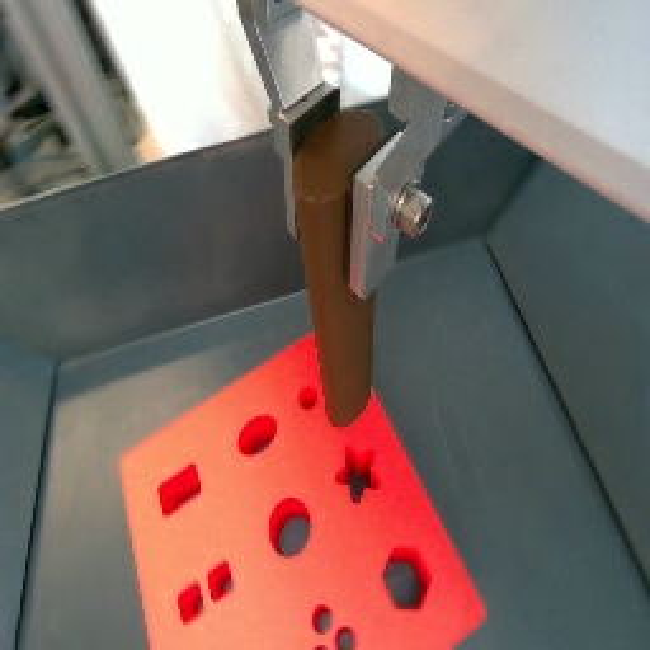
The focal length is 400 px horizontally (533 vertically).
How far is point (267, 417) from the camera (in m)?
0.369
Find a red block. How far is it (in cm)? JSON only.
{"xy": [255, 519], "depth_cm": 32.8}
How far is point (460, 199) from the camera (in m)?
0.455
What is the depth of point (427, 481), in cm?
37.8
